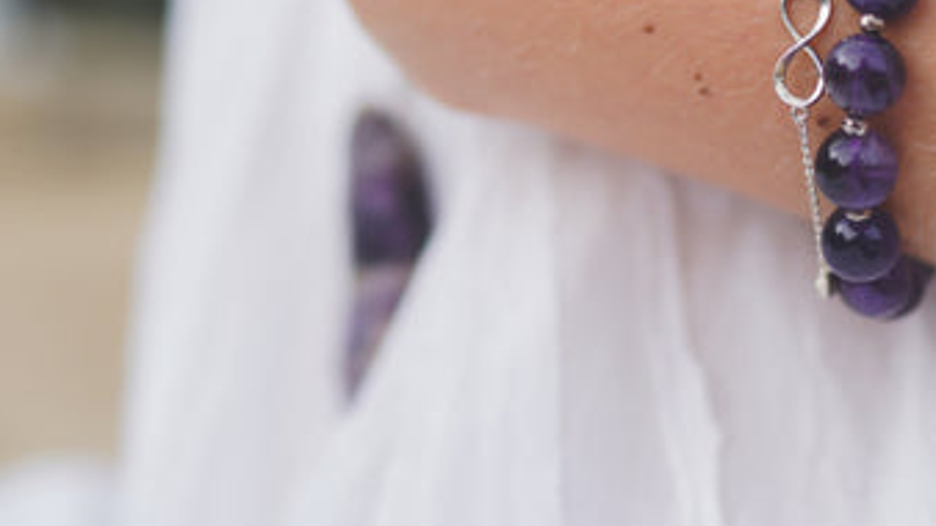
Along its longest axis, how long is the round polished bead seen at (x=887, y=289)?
About 14 mm

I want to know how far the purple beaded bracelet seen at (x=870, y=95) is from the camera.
About 238 mm

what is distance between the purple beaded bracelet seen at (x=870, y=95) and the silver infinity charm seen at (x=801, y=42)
About 13 mm

